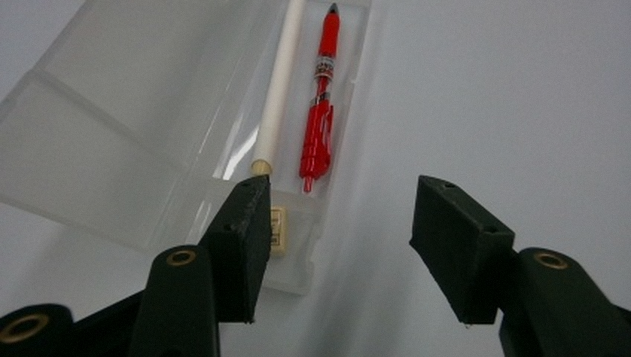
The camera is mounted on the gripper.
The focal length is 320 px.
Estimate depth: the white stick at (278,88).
The white stick at (278,88) sits about 19.3 cm away.

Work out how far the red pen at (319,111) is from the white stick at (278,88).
Just about 3.0 cm.

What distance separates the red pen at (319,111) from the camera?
18.6 cm from the camera.

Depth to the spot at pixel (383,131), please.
Depth: 19.4 cm.

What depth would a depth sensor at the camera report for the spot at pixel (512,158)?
Depth: 18.4 cm.

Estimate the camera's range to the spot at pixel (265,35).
Roughly 23.2 cm.

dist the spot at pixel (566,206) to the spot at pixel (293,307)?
About 15.3 cm.

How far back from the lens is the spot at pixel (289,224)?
About 17.1 cm from the camera.

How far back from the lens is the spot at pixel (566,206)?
The spot at pixel (566,206) sits about 17.1 cm away.

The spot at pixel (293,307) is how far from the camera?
It's roughly 15.4 cm from the lens.

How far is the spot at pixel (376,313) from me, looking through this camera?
Around 15.2 cm.

